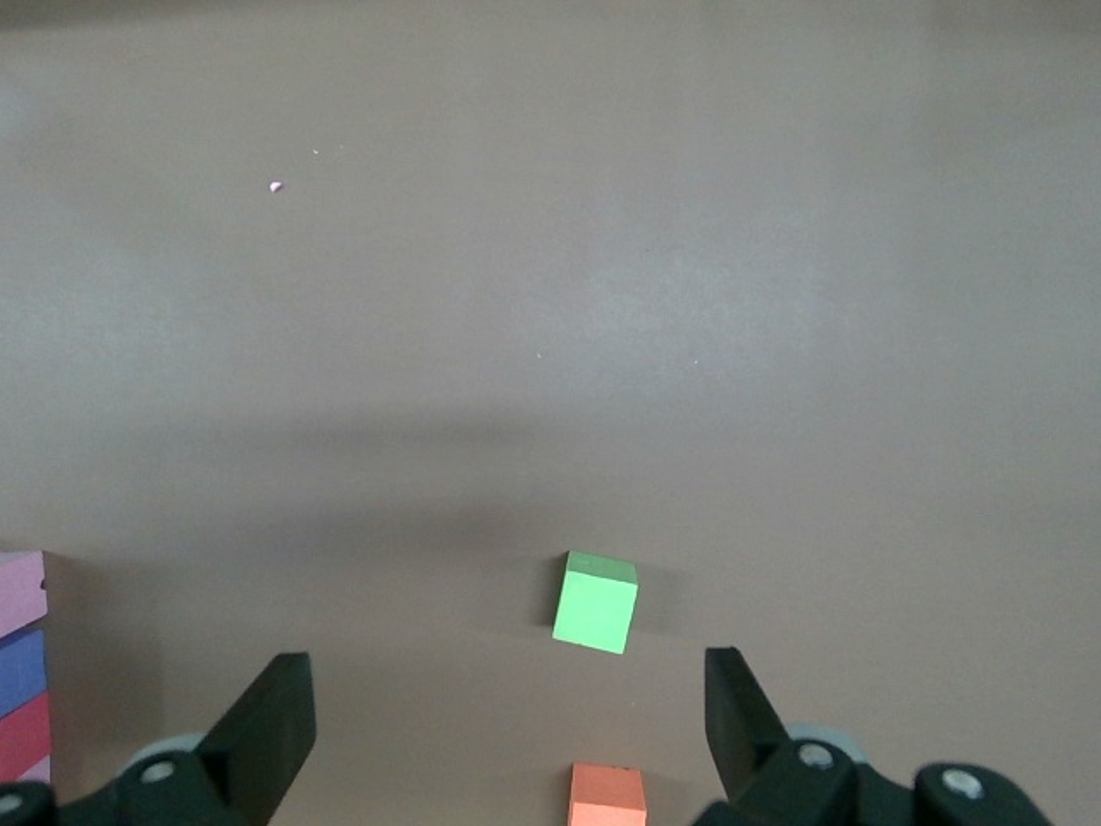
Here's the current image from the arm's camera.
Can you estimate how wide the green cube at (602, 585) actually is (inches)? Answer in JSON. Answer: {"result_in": 2}
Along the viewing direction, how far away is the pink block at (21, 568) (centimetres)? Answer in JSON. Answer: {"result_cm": 58}
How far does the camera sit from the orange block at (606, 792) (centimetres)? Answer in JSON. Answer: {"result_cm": 58}
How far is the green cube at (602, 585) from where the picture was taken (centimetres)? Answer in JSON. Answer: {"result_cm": 54}
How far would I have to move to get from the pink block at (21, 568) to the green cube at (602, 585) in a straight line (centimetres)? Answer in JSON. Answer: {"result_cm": 51}
